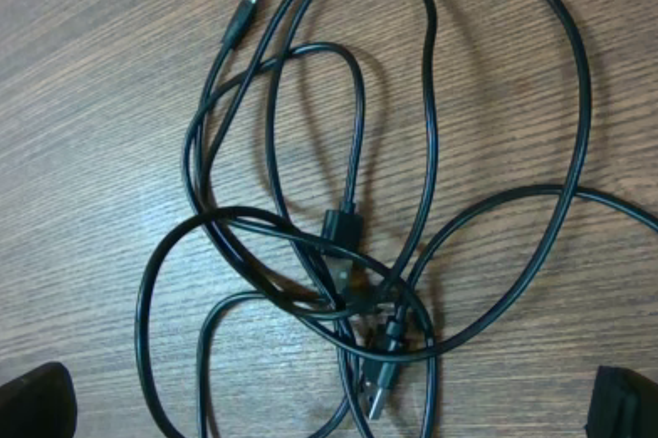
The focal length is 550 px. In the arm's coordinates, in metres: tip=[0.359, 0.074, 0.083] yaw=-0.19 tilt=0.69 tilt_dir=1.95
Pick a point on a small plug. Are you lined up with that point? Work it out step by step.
Small plug: at (381, 371)
Going straight down, the gripper lands at: (453, 338)
Offset right in the image ≈ -0.025 m
Offset up in the image ≈ -0.012 m
Image right, in the arm's axes = (cos(yaw), sin(yaw)) = (cos(-0.19), sin(-0.19)) = (0.982, -0.189)
Image up, in the arm's axes = (-sin(yaw), cos(yaw)) = (0.189, 0.982)
Move = offset right · image right + offset up · image up = -0.025 · (0.982, -0.189) + (-0.012) · (0.189, 0.982) = (-0.027, -0.007) m
Goal = tip + move = (0.359, 0.074) + (-0.027, -0.007) = (0.332, 0.067) m
Distance to move = √((-0.027)² + (-0.007)²) = 0.028 m
Lined up (within 0.02 m)? 0.028 ≥ 0.02, so no
